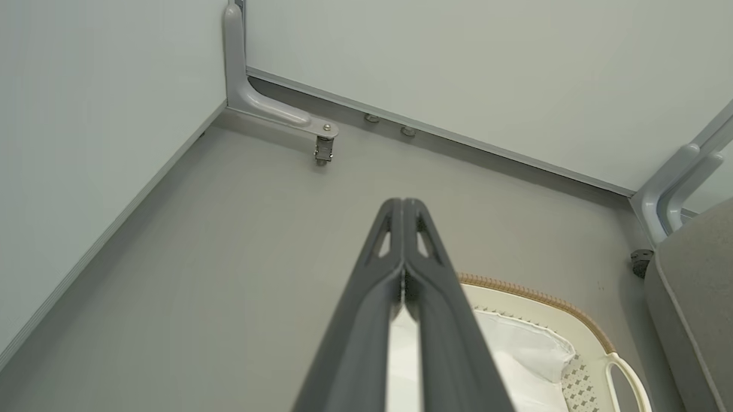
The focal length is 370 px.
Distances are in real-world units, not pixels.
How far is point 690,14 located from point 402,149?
574 mm

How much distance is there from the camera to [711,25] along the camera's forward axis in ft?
1.814

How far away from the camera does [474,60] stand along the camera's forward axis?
0.670 metres

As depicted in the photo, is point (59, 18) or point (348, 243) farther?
point (348, 243)

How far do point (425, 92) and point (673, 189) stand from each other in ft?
2.012

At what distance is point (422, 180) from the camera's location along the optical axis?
782 mm

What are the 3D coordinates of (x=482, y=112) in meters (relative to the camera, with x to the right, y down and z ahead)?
(0.241, -0.195, 0.742)

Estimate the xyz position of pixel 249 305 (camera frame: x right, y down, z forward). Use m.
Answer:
(-0.163, 0.139, 0.530)

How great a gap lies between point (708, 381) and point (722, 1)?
59.5 cm

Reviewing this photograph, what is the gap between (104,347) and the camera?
0.459 m

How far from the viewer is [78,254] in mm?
422

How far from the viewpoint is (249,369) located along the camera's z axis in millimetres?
477

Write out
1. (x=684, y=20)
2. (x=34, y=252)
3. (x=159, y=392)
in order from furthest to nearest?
(x=684, y=20) > (x=159, y=392) > (x=34, y=252)

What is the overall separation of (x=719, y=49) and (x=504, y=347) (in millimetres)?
645

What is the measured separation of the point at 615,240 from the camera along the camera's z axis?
79.7 cm

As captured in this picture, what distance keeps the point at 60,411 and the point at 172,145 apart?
13.54 inches

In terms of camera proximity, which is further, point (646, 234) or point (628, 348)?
point (646, 234)

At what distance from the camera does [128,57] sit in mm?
393

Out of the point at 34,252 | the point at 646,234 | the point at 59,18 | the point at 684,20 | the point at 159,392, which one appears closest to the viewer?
the point at 59,18

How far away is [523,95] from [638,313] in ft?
1.576

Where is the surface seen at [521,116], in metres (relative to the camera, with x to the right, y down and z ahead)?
(0.321, -0.187, 0.734)

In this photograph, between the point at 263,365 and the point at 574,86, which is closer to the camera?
the point at 263,365

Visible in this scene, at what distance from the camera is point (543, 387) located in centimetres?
48.6
